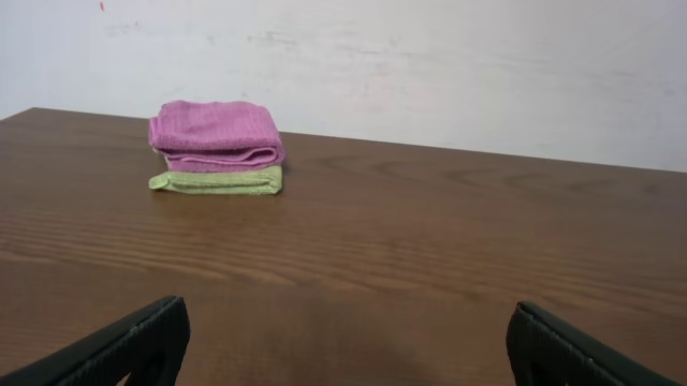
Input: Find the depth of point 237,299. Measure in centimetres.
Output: 30.3 cm
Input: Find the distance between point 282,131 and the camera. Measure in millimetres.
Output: 630 mm
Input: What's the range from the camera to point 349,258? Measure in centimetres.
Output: 36.0 cm
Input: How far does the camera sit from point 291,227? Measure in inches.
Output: 15.5 in
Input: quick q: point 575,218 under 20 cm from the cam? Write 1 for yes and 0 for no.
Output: 0
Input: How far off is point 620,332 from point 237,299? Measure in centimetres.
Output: 34.4 cm
